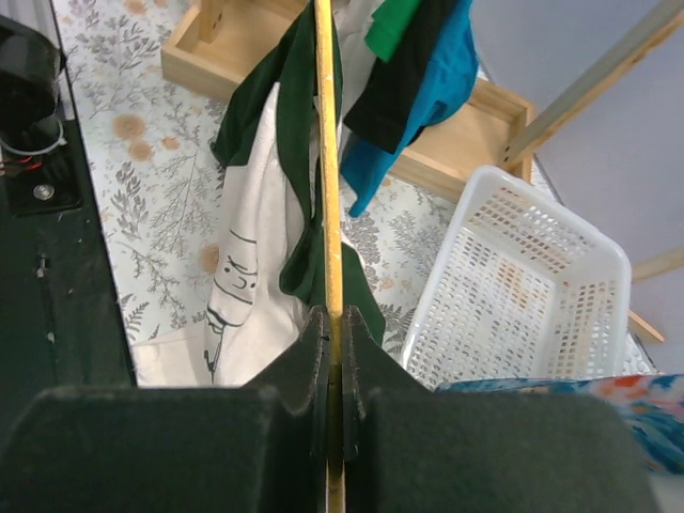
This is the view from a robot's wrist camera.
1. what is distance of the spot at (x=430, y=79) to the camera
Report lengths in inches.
14.1 in
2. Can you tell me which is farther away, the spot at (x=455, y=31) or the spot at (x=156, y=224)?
the spot at (x=156, y=224)
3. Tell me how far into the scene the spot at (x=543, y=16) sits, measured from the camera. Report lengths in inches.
28.2 in
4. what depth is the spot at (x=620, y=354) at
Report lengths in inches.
20.3 in
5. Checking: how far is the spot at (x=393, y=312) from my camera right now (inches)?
22.0 in
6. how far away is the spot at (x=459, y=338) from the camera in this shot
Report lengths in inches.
22.4 in
